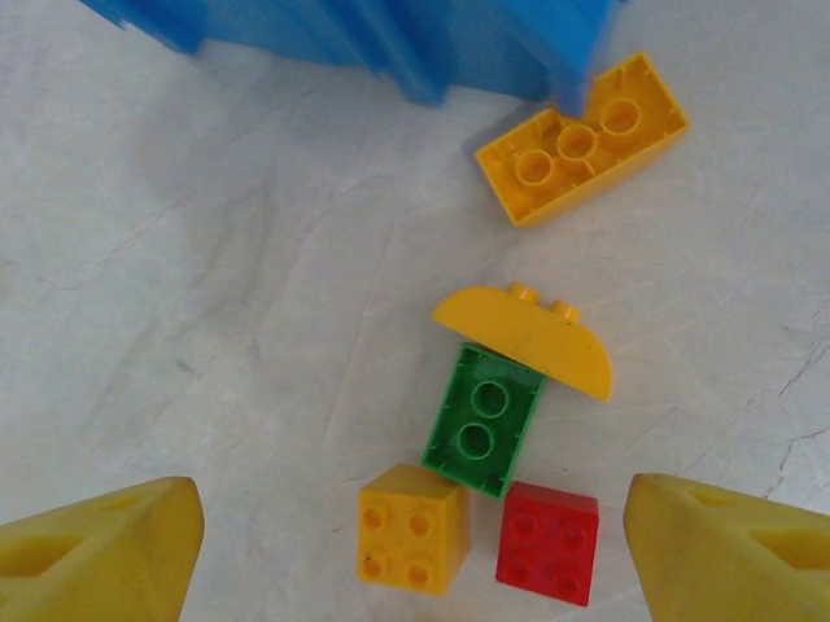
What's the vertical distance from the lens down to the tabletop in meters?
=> Approx. 0.202 m.
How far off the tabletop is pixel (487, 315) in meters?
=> Approx. 0.032 m.
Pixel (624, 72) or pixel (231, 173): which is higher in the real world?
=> Pixel (624, 72).
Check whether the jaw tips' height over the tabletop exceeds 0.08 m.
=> Yep.
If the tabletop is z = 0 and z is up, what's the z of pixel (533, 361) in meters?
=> Approx. 0.032 m.
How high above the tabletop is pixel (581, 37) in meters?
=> Approx. 0.062 m.
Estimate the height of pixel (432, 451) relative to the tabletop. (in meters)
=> Approx. 0.019 m.
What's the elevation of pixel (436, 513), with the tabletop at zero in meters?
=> Approx. 0.038 m.
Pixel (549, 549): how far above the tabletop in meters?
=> Approx. 0.019 m.
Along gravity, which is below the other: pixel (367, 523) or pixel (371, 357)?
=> Pixel (371, 357).
